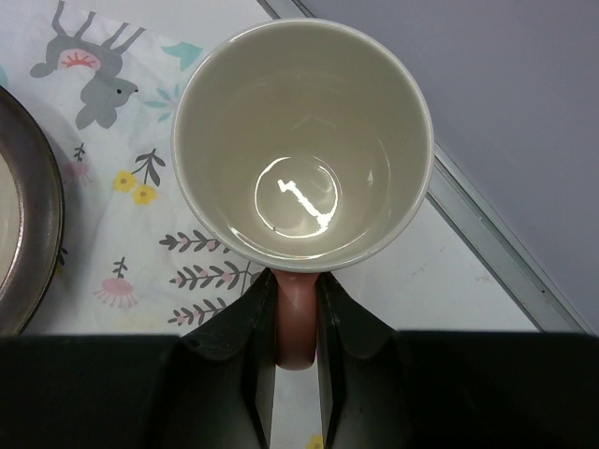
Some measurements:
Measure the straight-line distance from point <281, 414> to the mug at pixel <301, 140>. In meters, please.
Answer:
0.163 m
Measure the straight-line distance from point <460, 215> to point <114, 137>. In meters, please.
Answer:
0.255 m
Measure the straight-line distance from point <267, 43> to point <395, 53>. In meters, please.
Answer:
0.182 m
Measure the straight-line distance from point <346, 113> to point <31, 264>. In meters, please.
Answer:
0.182 m
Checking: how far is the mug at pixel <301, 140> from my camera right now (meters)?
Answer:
0.147 m
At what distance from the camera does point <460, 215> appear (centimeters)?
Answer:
28.1 cm
